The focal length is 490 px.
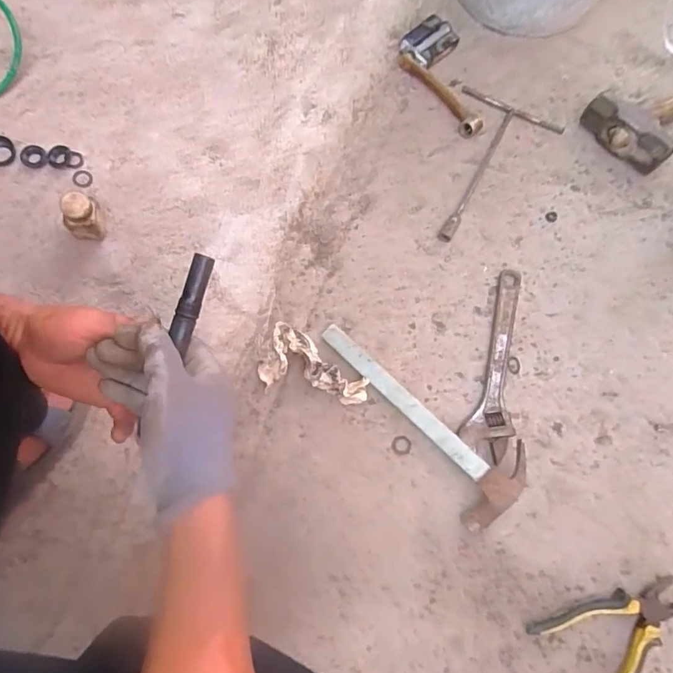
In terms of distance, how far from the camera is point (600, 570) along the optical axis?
615 mm

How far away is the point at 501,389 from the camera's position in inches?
27.38

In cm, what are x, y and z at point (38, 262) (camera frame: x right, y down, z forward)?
(-39.5, -9.7, 63.8)

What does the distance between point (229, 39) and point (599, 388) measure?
0.761 meters

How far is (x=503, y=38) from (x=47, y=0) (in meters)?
0.743

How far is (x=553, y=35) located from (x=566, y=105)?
5.88 inches

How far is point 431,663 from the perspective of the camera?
1.871ft

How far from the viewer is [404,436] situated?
2.198 feet

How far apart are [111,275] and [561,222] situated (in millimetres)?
680

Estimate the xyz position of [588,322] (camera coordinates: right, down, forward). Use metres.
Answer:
(0.364, -0.017, 0.738)

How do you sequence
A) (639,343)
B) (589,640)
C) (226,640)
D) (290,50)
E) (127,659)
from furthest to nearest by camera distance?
(290,50) > (639,343) > (589,640) > (127,659) > (226,640)

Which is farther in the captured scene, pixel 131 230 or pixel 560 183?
pixel 560 183

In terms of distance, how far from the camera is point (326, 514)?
0.633m

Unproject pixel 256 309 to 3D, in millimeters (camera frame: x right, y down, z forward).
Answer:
(-118, -37, 713)

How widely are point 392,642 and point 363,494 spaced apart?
177 millimetres

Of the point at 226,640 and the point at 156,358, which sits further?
the point at 156,358

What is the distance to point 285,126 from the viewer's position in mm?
781

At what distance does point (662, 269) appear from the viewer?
0.769m

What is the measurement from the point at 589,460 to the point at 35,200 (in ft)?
2.710

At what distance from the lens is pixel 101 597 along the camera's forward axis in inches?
22.20

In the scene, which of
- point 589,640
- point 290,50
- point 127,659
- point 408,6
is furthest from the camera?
point 408,6

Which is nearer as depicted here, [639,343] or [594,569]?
[594,569]

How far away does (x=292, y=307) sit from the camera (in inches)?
28.66
